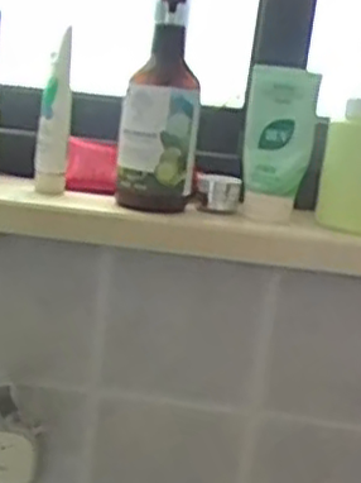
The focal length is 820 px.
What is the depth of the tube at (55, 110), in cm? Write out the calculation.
Endpoints: (67, 27), (51, 194)
Actual span ≈ 15.1 cm
Span in the image = √((67 - 51)² + (194 - 27)²) = 168 px
Distance = focal length · actual span / span in the image = 820 · 15.1 / 168 = 73.7 cm
